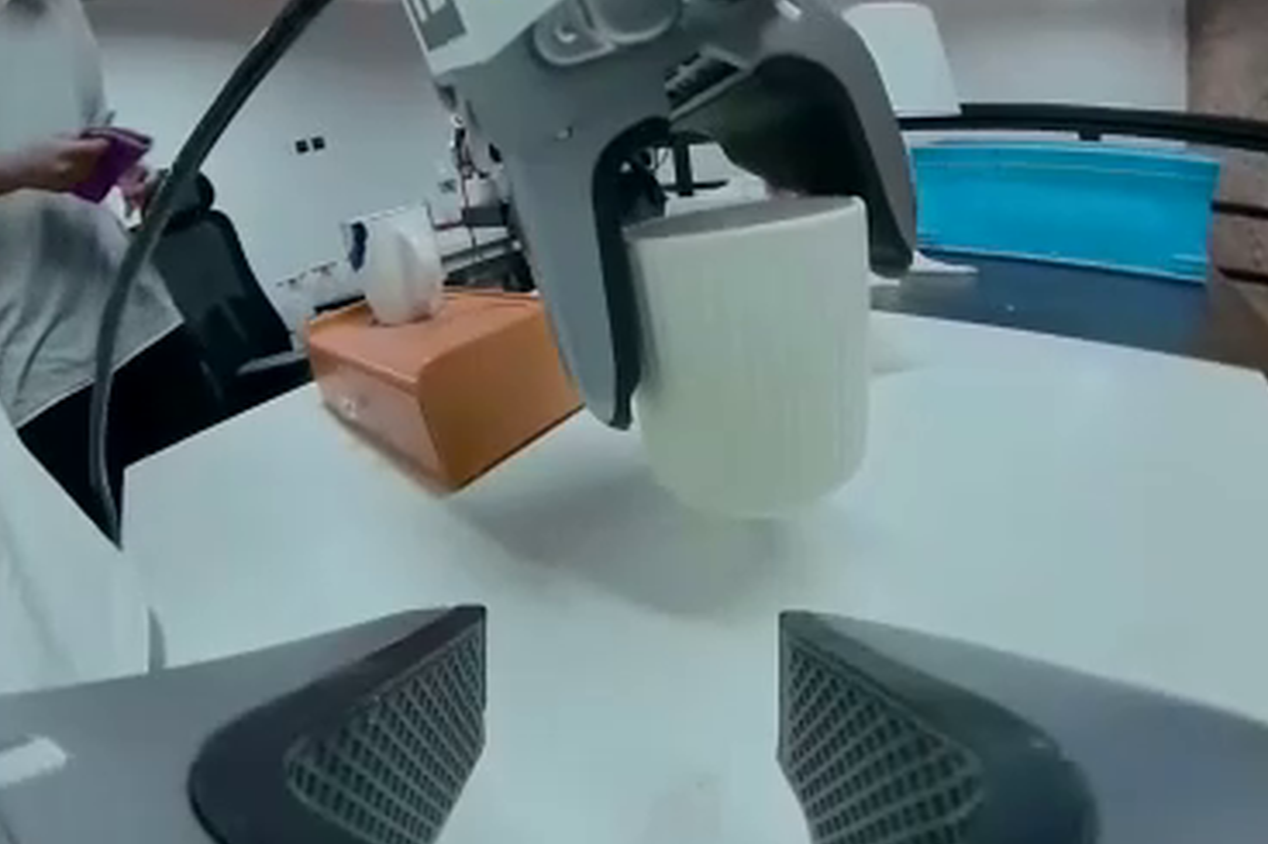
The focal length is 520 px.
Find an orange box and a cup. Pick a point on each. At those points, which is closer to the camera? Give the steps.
Orange box: at (463, 384), depth ≈ 30.2 cm
Cup: at (745, 294), depth ≈ 13.4 cm
Depths: 13.4 < 30.2
Closer to the camera: cup
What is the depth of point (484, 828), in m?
0.135
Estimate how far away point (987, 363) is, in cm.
36.0
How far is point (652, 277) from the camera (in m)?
0.142
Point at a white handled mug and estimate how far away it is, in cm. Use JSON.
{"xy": [394, 242], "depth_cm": 38.3}
